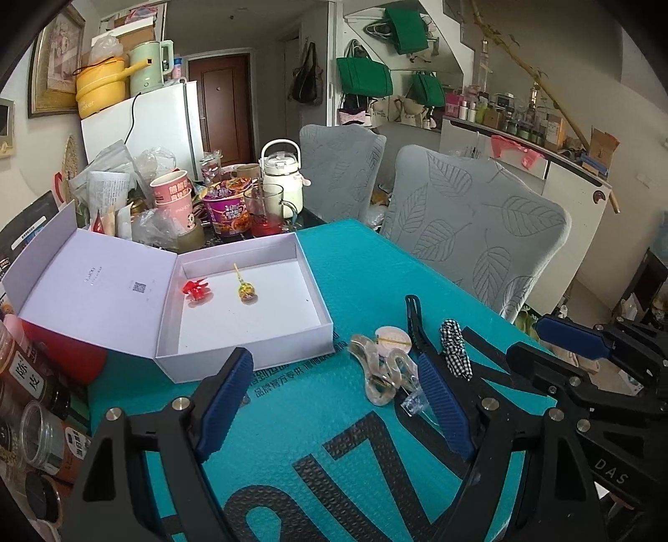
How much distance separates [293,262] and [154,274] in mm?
251

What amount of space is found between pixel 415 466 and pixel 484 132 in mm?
1691

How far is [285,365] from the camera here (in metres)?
0.312

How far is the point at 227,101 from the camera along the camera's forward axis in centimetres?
281.8

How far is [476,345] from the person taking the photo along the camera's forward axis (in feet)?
1.070

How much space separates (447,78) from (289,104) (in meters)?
1.723

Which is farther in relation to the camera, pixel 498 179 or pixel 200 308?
pixel 498 179

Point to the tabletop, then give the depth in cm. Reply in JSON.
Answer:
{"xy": [355, 271], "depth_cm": 45.7}

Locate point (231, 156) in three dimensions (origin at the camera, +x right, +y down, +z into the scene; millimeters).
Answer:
(-1551, -1936, 3369)

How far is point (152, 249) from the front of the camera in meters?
0.362

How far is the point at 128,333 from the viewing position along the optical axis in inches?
9.27

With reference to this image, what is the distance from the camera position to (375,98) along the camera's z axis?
5.492ft

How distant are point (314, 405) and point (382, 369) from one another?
0.290 feet

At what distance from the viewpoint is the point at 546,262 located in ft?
1.252

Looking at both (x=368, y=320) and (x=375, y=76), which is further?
(x=375, y=76)

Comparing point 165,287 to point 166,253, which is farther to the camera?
point 166,253

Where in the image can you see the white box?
[318, 302]

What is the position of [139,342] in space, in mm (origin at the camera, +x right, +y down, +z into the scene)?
(-233, 72, 238)

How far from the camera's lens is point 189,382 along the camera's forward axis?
0.279m
